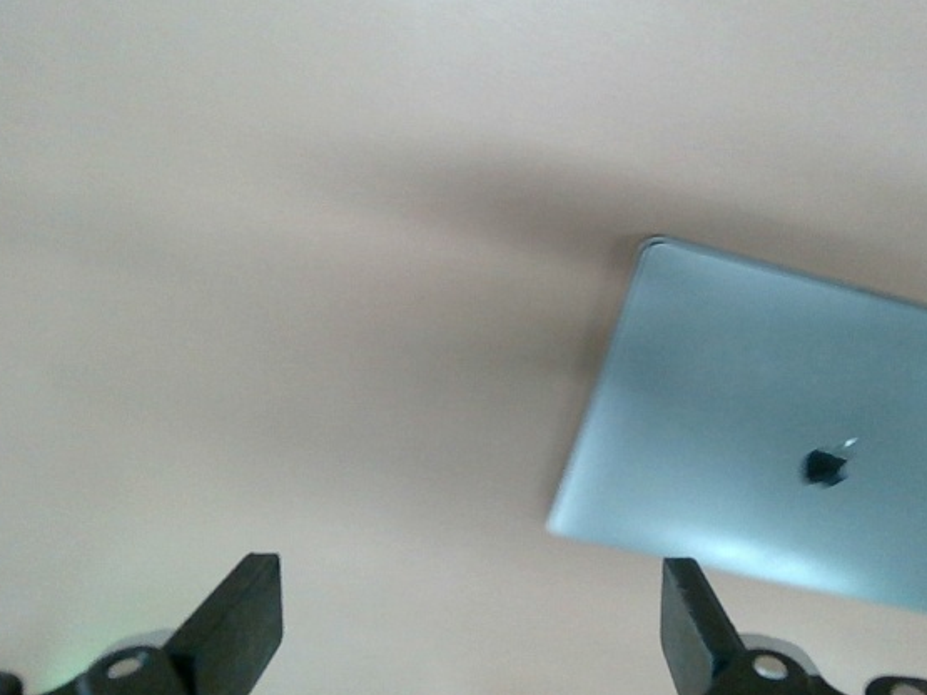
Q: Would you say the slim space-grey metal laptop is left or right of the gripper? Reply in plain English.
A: Right, as far as I can tell.
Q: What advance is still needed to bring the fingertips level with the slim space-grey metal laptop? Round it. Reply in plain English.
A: 23cm more.
